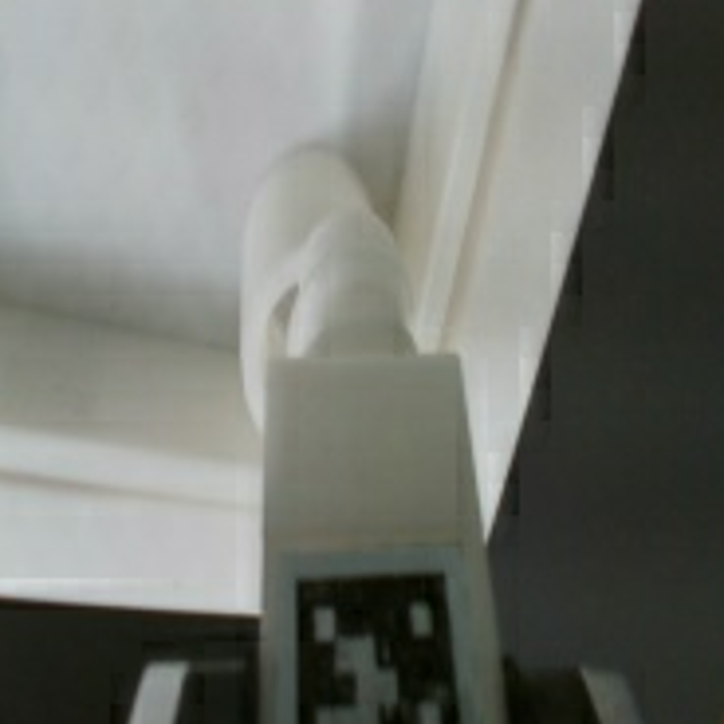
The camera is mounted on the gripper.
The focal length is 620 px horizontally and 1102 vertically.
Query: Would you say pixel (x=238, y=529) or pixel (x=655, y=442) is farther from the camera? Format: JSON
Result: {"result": "pixel (x=655, y=442)"}
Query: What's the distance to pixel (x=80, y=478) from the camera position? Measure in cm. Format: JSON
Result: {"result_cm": 13.4}
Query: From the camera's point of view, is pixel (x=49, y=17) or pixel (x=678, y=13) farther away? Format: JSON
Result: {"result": "pixel (x=678, y=13)"}
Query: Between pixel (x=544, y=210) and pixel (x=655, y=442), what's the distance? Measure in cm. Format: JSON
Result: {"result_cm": 9.1}
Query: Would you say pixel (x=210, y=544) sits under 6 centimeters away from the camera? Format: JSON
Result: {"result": false}
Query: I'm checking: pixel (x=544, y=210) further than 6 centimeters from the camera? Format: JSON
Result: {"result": true}
